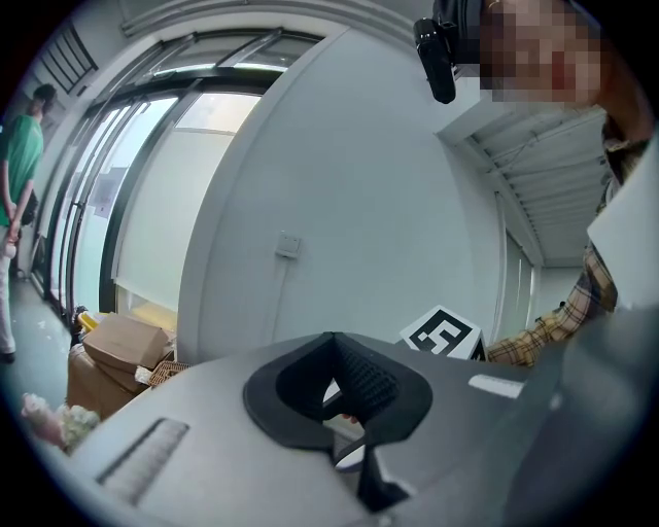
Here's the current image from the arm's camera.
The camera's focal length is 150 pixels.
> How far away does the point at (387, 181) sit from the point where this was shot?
0.722 m
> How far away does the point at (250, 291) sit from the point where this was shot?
0.525 m
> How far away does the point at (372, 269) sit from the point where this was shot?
0.670 m
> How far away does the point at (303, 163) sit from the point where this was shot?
0.601 m
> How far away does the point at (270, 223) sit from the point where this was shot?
0.556 m
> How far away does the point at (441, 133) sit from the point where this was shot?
0.874 m
